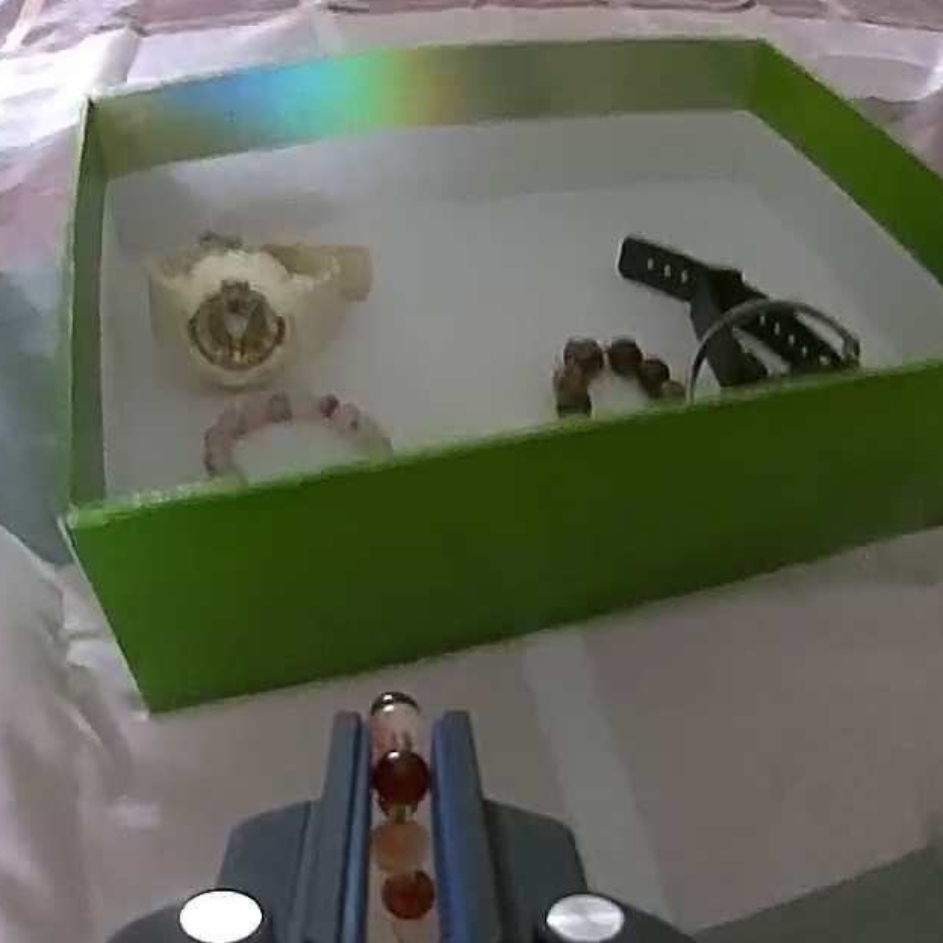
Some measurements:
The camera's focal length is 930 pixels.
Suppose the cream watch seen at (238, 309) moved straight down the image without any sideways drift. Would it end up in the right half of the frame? no
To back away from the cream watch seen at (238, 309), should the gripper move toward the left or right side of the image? right
